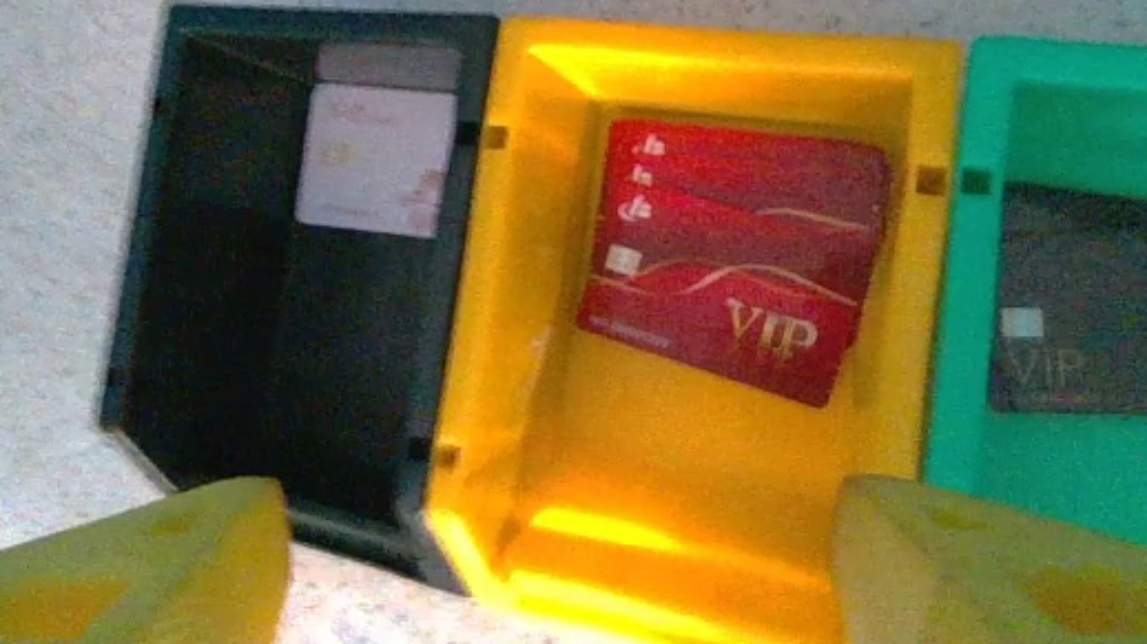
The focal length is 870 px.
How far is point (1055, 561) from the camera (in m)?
0.07
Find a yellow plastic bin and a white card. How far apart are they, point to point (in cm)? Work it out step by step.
Yellow plastic bin: pixel (623, 490), depth ~ 29.0 cm
White card: pixel (377, 140), depth ~ 33.5 cm
Difference in the image plane ~ 15.1 cm
Depth difference = 33.5 - 29.0 = 4.5 cm
Distance = sqrt(difference in the image plane**2 + depth difference**2) = sqrt(15.1**2 + 4.5**2) = 15.8 cm
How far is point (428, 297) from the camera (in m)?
0.24
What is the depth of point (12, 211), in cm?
40.4
